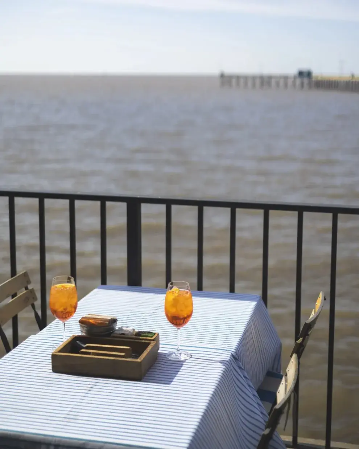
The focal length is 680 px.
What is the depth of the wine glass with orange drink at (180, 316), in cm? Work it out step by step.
Opposite edges: (178, 281), (178, 361)
Physical size ≈ 21.9 cm
Size in the image = 361 - 281 = 80 px
Depth = focal length * physical size / size in the image = 680 * 21.9 / 80 = 186.1 cm
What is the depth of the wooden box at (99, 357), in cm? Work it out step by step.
Opposite edges: (51, 358), (157, 356)
Physical size ≈ 27.0 cm
Size in the image = sqrt((157 - 51)^2 + (358 - 356)^2) = 106 px
Depth = focal length * physical size / size in the image = 680 * 27.0 / 106 = 173.2 cm
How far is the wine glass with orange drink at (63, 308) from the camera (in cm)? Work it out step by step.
Opposite edges: (63, 275), (63, 341)
Physical size ≈ 18.6 cm
Size in the image = 341 - 275 = 66 px
Depth = focal length * physical size / size in the image = 680 * 18.6 / 66 = 191.6 cm
